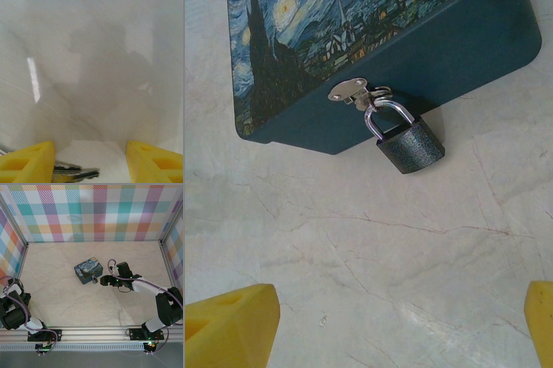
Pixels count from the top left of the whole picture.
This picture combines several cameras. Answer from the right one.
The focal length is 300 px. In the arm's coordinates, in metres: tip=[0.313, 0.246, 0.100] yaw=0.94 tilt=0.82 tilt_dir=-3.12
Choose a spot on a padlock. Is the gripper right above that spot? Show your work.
Padlock: pixel (411, 146)
Spot straight below the gripper: (488, 269)
Offset right in the image ≈ -0.034 m
Offset up in the image ≈ 0.070 m
Image right, in the arm's axes = (cos(yaw), sin(yaw)) = (cos(0.94), sin(0.94)) = (0.590, 0.808)
Image up, in the arm's axes = (-sin(yaw), cos(yaw)) = (-0.808, 0.590)
Move = offset right × image right + offset up × image up = -0.034 × (0.590, 0.808) + 0.070 × (-0.808, 0.590) = (-0.077, 0.014) m
Target = tip + move = (0.313, 0.246) + (-0.077, 0.014) = (0.236, 0.260) m
Distance to move = √((-0.077)² + 0.014²) = 0.078 m
Lined up (within 0.02 m)? 0.078 ≥ 0.02, so no
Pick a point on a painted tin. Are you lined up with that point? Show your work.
Painted tin: pixel (384, 46)
Spot straight below the gripper: (488, 269)
Offset right in the image ≈ -0.014 m
Offset up in the image ≈ 0.097 m
Image right, in the arm's axes = (cos(yaw), sin(yaw)) = (cos(0.94), sin(0.94)) = (0.590, 0.808)
Image up, in the arm's axes = (-sin(yaw), cos(yaw)) = (-0.808, 0.590)
Move = offset right × image right + offset up × image up = -0.014 × (0.590, 0.808) + 0.097 × (-0.808, 0.590) = (-0.087, 0.046) m
Target = tip + move = (0.313, 0.246) + (-0.087, 0.046) = (0.226, 0.292) m
Distance to move = √((-0.087)² + 0.046²) = 0.098 m
Lined up (within 0.02 m)? 0.098 ≥ 0.02, so no
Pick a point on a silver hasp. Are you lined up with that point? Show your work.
Silver hasp: pixel (350, 90)
Spot straight below the gripper: (488, 269)
Offset right in the image ≈ -0.042 m
Offset up in the image ≈ 0.090 m
Image right, in the arm's axes = (cos(yaw), sin(yaw)) = (cos(0.94), sin(0.94)) = (0.590, 0.808)
Image up, in the arm's axes = (-sin(yaw), cos(yaw)) = (-0.808, 0.590)
Move = offset right × image right + offset up × image up = -0.042 × (0.590, 0.808) + 0.090 × (-0.808, 0.590) = (-0.098, 0.019) m
Target = tip + move = (0.313, 0.246) + (-0.098, 0.019) = (0.215, 0.265) m
Distance to move = √((-0.098)² + 0.019²) = 0.100 m
Lined up (within 0.02 m)? 0.100 ≥ 0.02, so no
